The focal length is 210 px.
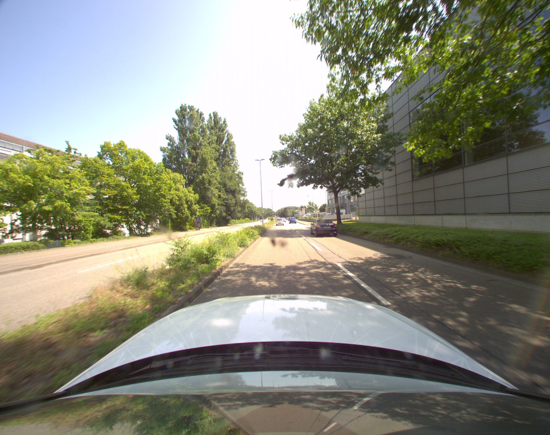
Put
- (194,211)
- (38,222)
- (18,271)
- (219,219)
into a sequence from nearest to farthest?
1. (18,271)
2. (38,222)
3. (194,211)
4. (219,219)

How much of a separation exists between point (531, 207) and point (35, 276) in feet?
72.4

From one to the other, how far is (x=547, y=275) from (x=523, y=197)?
1056 centimetres

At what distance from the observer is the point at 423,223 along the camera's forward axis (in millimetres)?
18967

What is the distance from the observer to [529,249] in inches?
194

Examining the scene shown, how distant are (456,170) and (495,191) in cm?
315

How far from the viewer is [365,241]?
12.4 m

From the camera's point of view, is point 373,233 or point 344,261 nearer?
point 344,261

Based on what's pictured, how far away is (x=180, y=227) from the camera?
3388cm

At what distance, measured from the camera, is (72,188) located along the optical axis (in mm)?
16868

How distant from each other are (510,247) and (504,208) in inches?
395

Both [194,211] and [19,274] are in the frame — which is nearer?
[19,274]

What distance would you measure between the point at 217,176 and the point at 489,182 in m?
43.6

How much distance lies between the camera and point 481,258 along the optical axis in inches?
224

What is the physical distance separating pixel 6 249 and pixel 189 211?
21969mm

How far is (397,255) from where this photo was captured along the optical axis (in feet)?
25.5

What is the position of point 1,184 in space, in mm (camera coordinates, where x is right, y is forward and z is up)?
(-17771, 13184, 2010)

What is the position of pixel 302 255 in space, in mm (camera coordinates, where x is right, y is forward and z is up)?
(957, 8259, -1548)

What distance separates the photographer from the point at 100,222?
18162mm

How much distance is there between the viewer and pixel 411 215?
20.7 m

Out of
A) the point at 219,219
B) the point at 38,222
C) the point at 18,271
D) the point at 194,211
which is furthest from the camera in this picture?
the point at 219,219

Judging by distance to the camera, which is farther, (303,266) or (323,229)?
(323,229)

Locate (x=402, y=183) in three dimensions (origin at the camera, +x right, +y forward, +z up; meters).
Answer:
(13.08, 21.75, 3.42)
